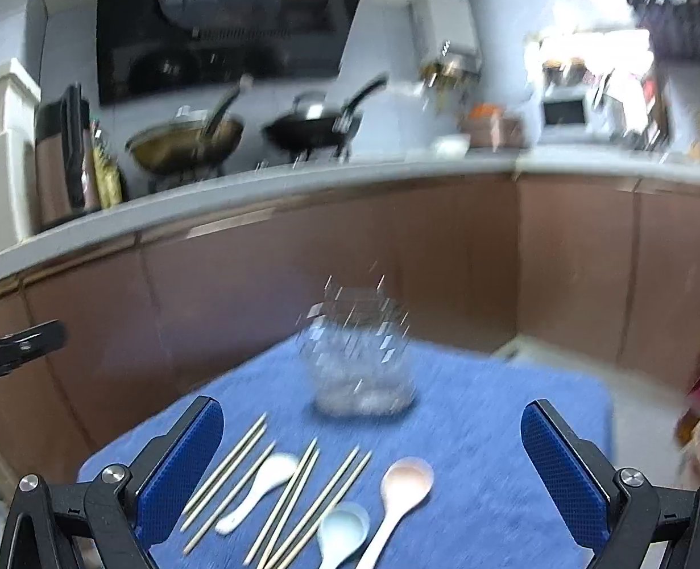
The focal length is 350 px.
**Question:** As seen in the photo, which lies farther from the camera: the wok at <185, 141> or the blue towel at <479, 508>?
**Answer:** the wok

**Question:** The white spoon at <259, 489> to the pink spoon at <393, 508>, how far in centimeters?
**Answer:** about 15.5 cm

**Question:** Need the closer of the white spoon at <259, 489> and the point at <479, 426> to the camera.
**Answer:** the white spoon at <259, 489>

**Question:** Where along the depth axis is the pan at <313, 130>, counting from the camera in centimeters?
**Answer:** about 93.5 cm

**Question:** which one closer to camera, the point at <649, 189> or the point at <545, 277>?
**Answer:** the point at <649, 189>

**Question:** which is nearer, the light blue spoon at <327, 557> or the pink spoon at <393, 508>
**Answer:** the light blue spoon

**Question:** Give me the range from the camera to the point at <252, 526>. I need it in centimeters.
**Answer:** about 29.5 cm

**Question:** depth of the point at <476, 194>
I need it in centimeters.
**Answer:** about 99.6 cm

